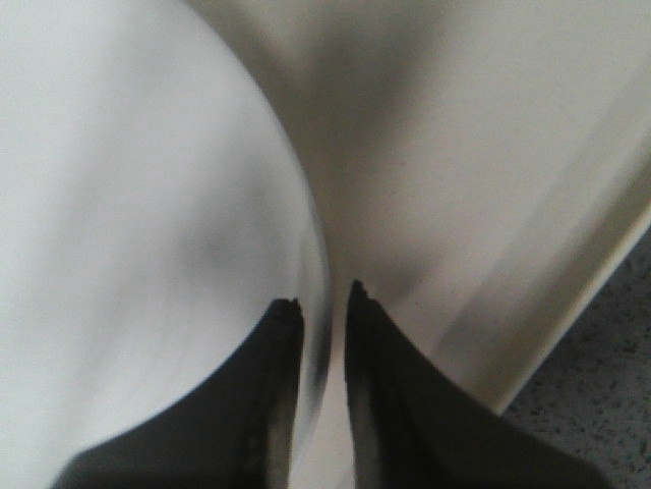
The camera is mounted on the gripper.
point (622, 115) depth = 12.4 cm.
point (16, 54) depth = 14.5 cm.
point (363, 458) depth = 9.9 cm.
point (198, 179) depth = 14.3 cm.
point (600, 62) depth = 12.4 cm.
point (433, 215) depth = 13.4 cm.
